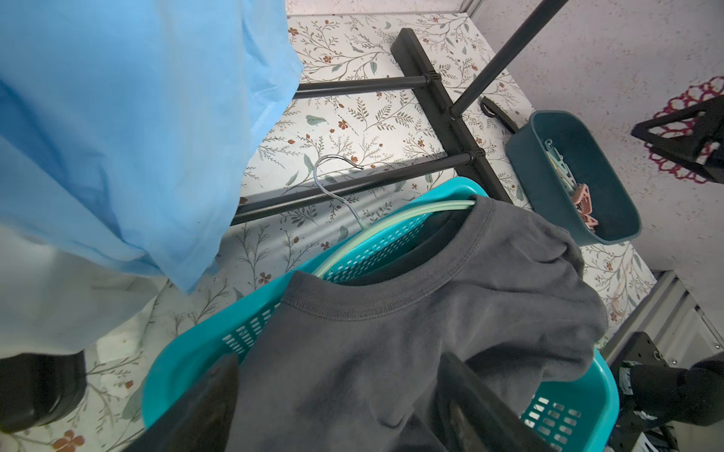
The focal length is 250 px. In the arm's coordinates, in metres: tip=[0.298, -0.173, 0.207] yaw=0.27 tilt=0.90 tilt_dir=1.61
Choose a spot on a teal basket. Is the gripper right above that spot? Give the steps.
Teal basket: at (230, 332)
Going straight down, the gripper lands at: (309, 353)
Error right in the image: about -0.052 m
Error up in the image: about 0.013 m
Image right, in the arm's axes = (cos(yaw), sin(yaw)) = (cos(0.27), sin(0.27)) = (0.964, 0.267)
Image up, in the arm's axes = (-sin(yaw), cos(yaw)) = (-0.267, 0.964)
Move = error right * image right + error up * image up = -0.052 * (0.964, 0.267) + 0.013 * (-0.267, 0.964) = (-0.054, -0.001) m
New position = tip + move = (0.298, -0.173) + (-0.054, -0.001) = (0.244, -0.174) m
Length of the move = sqrt((-0.054)^2 + (-0.001)^2) = 0.054 m
Lined up (within 0.02 m)? 0.054 >= 0.02, so no
